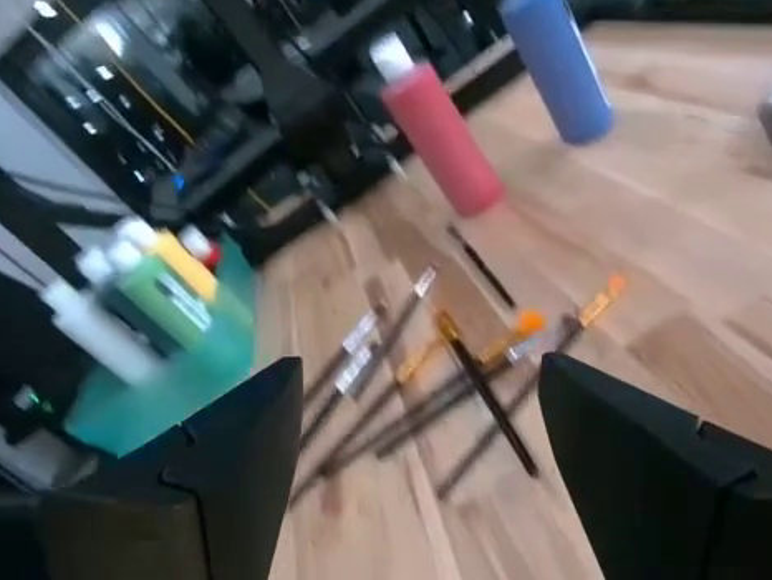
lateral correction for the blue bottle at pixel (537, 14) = 4.4 inches right
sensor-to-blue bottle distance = 16.4 inches
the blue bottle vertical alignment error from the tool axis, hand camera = 4.1 inches up
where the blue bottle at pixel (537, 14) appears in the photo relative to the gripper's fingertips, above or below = above
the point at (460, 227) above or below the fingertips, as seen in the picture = above
